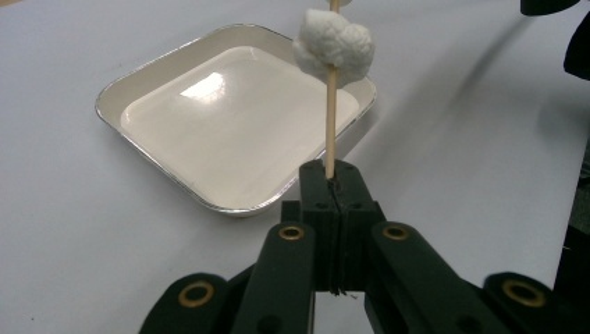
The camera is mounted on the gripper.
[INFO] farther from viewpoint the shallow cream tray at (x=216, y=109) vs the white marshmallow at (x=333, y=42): The shallow cream tray.
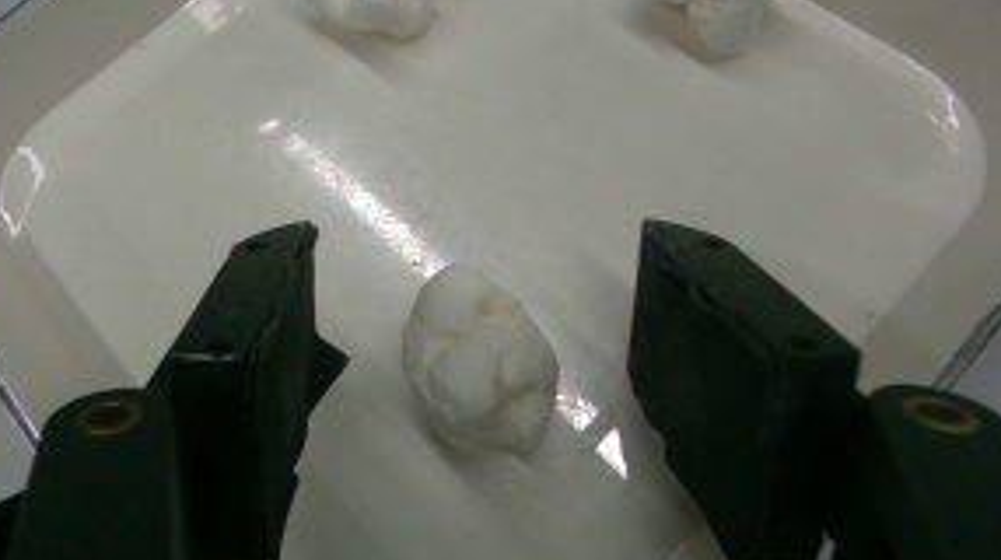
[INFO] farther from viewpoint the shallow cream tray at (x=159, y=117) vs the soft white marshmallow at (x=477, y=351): The shallow cream tray.
